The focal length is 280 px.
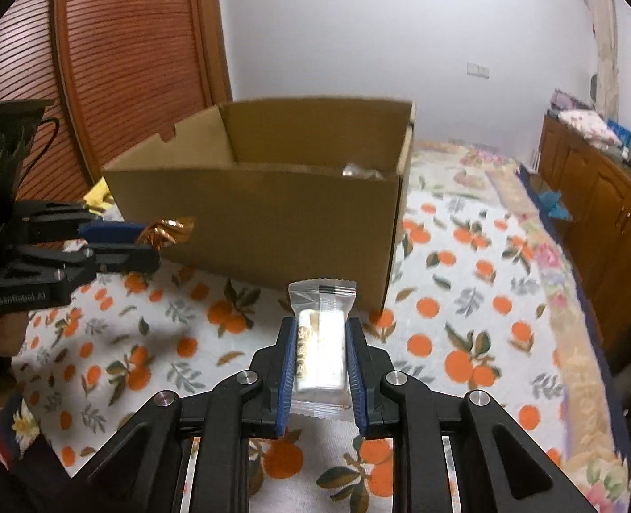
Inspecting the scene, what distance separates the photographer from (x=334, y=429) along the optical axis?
15.3 centimetres

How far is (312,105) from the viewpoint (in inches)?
13.42

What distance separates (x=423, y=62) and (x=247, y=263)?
199.0 cm

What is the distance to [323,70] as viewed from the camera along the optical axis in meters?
1.72

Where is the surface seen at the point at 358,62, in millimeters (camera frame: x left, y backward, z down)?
(-300, -1598, -1392)

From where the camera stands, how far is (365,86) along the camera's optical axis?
1.72 meters

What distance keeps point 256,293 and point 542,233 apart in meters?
0.92

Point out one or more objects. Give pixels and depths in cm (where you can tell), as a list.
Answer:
- clear-wrapped white snack bar (320, 347)
- foil packet (166, 230): 15.9 cm
- wooden door (104, 70)
- box (273, 227): 18.9 cm

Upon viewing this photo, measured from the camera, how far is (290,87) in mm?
1877

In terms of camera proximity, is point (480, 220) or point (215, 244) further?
point (480, 220)

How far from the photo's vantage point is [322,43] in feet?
5.11

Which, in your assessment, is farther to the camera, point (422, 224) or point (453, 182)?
point (453, 182)

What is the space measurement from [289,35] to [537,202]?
1949 mm

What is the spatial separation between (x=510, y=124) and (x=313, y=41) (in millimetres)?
1588

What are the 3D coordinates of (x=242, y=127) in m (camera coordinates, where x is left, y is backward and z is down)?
(0.118, -0.394, -0.205)

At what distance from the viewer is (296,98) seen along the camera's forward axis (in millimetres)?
341

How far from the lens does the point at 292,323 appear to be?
0.361 ft

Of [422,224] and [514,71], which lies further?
[514,71]
